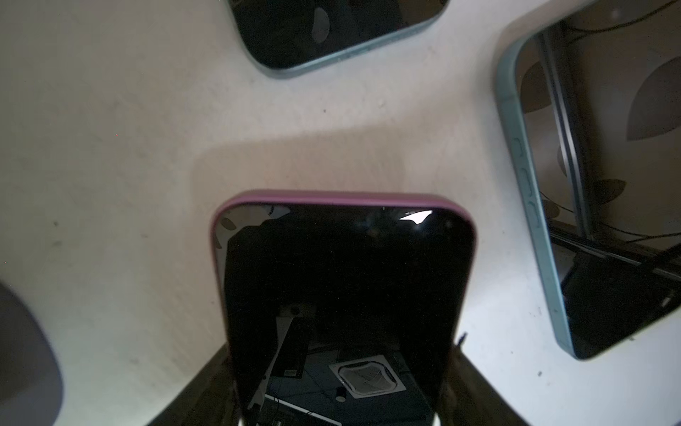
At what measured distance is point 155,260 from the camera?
0.286 ft

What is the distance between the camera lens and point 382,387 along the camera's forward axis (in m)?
0.081

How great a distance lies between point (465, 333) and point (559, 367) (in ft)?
0.212

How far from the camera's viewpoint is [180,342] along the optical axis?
95 millimetres

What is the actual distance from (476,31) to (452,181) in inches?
1.98

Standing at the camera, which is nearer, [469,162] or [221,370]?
[221,370]

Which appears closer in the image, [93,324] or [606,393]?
[93,324]

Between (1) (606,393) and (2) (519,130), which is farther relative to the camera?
(1) (606,393)

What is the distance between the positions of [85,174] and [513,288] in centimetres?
17.6

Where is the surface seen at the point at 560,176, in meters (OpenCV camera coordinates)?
(0.091, -0.014, 0.098)

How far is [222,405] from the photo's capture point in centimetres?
7.5

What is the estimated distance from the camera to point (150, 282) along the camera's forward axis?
88 mm

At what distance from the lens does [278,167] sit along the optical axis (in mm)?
85

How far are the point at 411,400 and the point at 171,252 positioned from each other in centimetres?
9.9

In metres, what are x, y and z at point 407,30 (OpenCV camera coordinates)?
(0.022, -0.056, 0.078)

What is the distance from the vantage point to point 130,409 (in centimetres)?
9.7

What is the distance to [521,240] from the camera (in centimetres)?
10.8
